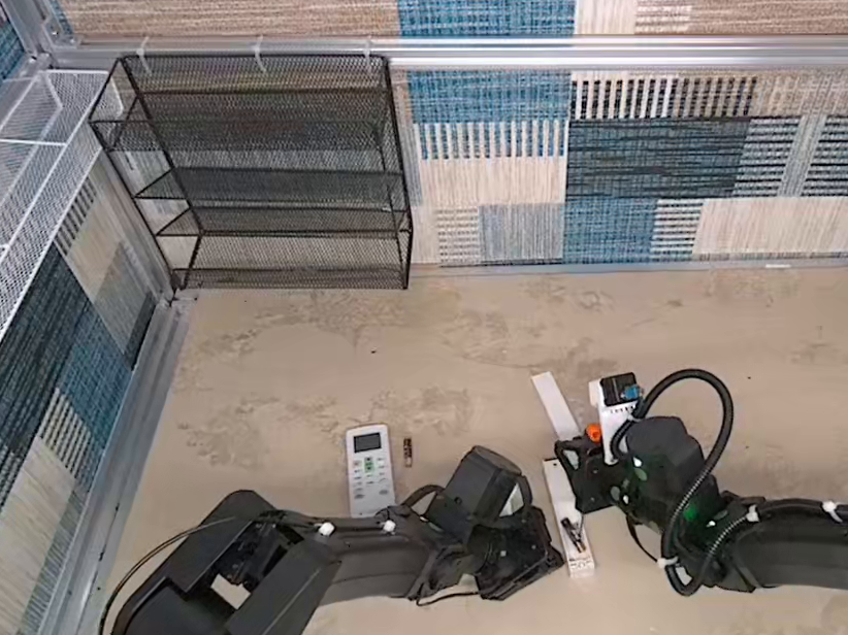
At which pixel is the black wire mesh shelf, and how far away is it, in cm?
(249, 171), 112.9 cm
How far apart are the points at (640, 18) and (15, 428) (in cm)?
88.3
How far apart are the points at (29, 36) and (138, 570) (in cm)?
76.6
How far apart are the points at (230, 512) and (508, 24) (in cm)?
70.3
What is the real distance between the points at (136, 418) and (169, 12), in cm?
53.9
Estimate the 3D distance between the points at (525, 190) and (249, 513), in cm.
76.9
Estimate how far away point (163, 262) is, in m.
1.236
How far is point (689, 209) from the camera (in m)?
1.217
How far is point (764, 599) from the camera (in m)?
0.902
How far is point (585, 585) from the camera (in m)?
0.913
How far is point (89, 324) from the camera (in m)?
1.058
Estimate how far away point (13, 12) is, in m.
0.899
